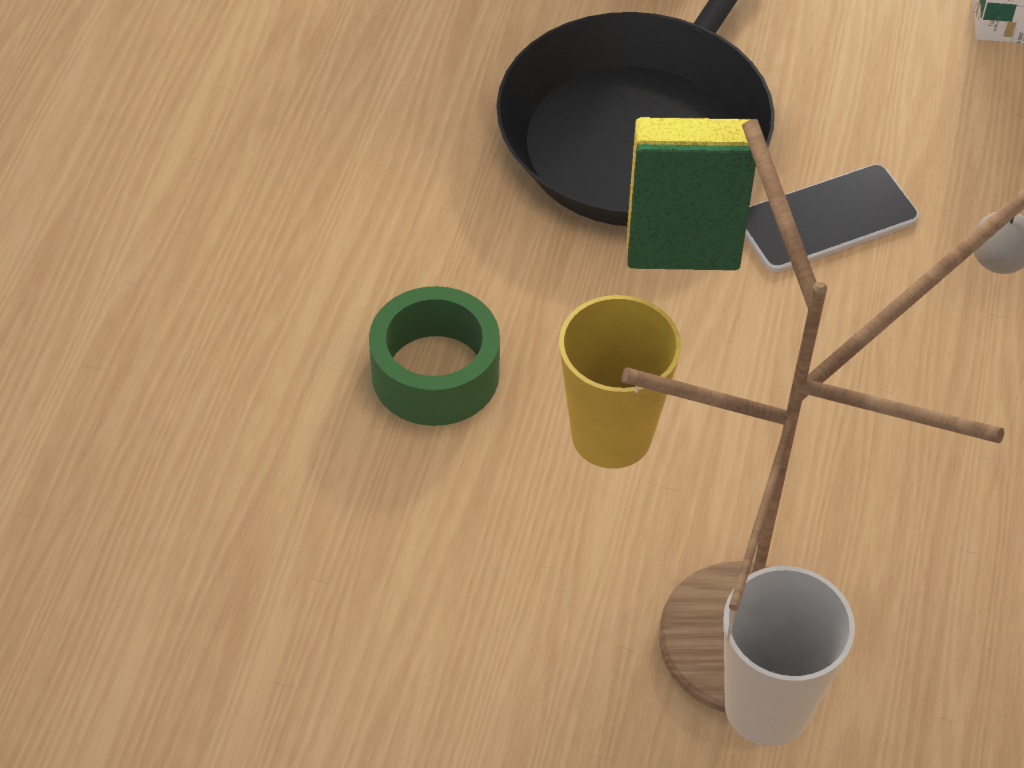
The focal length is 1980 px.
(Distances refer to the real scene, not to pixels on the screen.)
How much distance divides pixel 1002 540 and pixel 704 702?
0.901 ft

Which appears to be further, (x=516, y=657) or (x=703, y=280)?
(x=703, y=280)

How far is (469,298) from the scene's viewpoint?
157.4 cm

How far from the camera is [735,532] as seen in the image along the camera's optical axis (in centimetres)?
150.3

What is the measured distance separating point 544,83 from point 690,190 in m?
0.59

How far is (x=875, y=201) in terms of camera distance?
169.4cm

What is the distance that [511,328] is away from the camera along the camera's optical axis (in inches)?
63.68

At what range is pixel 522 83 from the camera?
1.74m

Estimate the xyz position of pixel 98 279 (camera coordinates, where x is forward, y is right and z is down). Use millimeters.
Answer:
(1643, -344, -87)

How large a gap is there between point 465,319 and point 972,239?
495mm

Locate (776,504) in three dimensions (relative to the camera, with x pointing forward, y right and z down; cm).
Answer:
(129.2, 17.3, 7.9)

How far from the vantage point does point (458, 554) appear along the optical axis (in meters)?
1.49

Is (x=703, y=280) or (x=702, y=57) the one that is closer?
(x=703, y=280)

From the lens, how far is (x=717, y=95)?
1.77m

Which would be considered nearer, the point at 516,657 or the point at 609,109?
the point at 516,657

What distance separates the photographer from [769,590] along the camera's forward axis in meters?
1.19

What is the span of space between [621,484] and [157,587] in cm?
36.1
